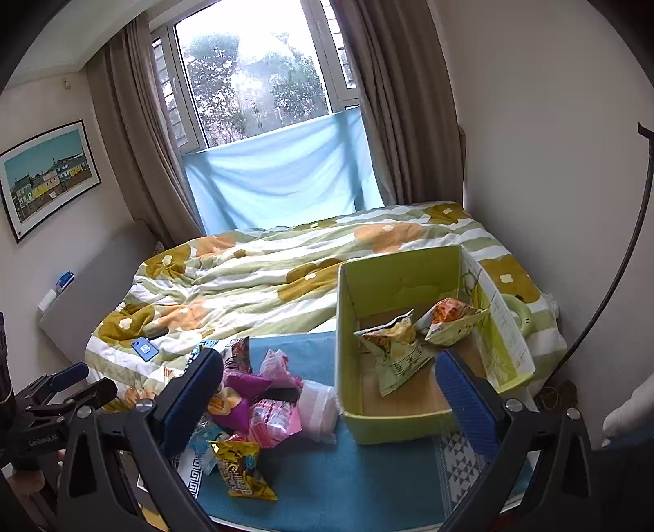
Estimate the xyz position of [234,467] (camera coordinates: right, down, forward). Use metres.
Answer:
(-0.130, 0.263, 0.260)

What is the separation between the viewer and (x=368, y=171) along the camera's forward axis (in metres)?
1.49

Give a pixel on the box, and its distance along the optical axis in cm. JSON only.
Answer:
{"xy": [409, 418], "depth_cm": 22.1}

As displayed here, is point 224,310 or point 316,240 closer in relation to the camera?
point 224,310

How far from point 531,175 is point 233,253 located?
142.3 cm

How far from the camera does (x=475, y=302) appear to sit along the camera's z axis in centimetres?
39.7

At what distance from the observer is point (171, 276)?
1.15 meters

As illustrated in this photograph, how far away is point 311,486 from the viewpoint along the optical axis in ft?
0.90

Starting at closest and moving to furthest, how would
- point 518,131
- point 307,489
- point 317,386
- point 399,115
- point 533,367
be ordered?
point 533,367 < point 307,489 < point 317,386 < point 518,131 < point 399,115

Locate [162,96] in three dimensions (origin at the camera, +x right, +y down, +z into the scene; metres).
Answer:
(-1.075, -1.192, 1.037)

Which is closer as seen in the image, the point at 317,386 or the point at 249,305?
the point at 317,386

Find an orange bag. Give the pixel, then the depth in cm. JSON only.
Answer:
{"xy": [452, 319], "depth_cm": 35.9}

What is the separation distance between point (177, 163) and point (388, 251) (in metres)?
1.38

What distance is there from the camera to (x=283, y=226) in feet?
4.86

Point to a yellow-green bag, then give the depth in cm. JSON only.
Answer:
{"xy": [399, 352], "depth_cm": 35.5}

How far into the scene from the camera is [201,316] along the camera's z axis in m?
0.96

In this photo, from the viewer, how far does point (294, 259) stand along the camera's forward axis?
1090 mm

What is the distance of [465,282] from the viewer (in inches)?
17.26

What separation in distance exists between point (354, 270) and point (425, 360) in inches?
8.30

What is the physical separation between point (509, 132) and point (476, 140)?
0.33 meters
